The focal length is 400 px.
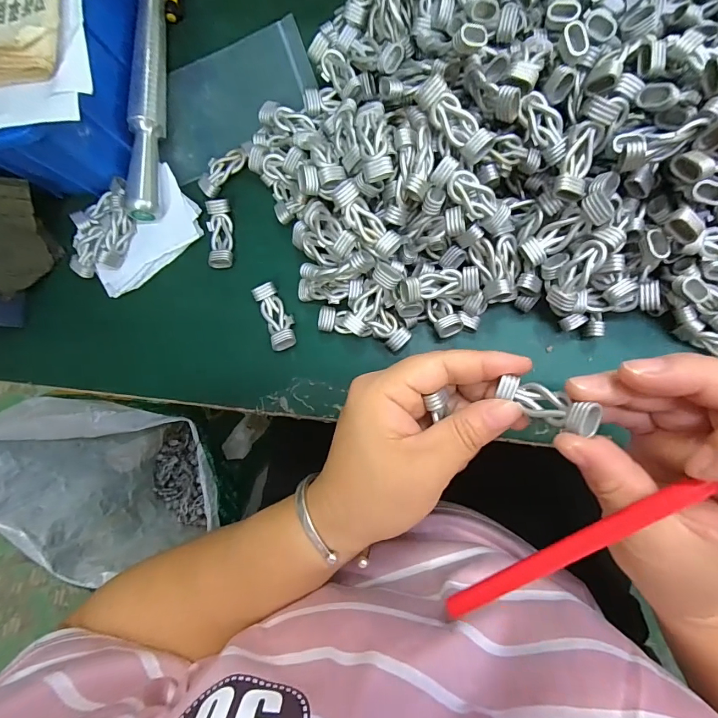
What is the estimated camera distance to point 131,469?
626 mm

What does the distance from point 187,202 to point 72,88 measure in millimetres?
84

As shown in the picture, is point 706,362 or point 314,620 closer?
point 706,362

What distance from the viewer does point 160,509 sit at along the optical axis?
0.69 m

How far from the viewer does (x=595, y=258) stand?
0.20 metres

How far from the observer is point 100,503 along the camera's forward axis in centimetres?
55.0

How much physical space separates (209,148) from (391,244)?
0.554 ft

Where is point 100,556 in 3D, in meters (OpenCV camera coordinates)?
(-0.338, 0.259, 0.525)

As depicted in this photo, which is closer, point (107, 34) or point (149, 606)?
point (149, 606)

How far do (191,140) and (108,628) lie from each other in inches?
12.39

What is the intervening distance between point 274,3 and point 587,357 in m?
0.31

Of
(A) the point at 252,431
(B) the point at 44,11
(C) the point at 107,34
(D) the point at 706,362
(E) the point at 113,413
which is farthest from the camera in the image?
(A) the point at 252,431

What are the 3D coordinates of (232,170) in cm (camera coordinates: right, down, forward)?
(-8.3, -12.4, 26.4)

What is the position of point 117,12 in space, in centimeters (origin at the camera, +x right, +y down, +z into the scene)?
(-15.8, -22.7, 26.3)

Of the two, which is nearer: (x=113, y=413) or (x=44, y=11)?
(x=44, y=11)

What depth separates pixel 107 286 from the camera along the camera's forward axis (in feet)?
0.90

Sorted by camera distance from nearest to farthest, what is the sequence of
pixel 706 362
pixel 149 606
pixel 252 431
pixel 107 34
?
pixel 706 362 → pixel 149 606 → pixel 107 34 → pixel 252 431

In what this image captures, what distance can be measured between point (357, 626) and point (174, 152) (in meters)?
0.32

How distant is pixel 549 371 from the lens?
0.793ft

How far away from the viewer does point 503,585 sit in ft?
0.58

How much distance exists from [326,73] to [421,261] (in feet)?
0.43

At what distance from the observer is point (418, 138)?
7.95 inches

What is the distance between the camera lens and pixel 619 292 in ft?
0.69
